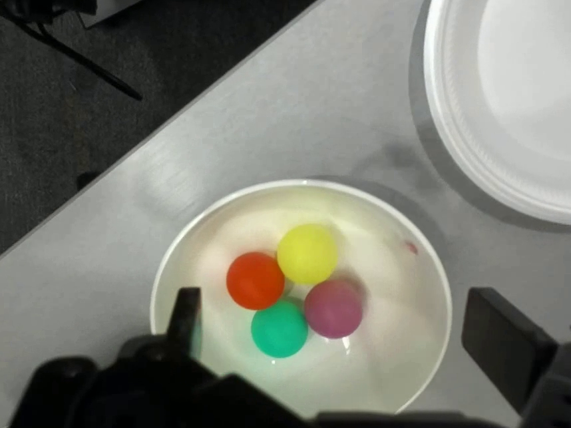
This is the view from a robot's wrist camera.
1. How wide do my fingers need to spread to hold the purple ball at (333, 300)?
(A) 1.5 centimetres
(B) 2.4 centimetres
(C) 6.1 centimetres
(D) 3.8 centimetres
D
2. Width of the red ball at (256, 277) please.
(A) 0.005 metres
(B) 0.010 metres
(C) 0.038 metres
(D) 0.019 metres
C
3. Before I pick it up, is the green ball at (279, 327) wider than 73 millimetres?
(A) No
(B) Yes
A
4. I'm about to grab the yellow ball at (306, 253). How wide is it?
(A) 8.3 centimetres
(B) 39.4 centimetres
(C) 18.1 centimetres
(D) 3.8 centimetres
D
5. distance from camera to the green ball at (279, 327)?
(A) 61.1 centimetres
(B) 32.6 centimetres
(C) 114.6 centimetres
B
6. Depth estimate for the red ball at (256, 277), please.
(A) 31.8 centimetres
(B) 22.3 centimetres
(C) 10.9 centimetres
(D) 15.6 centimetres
A
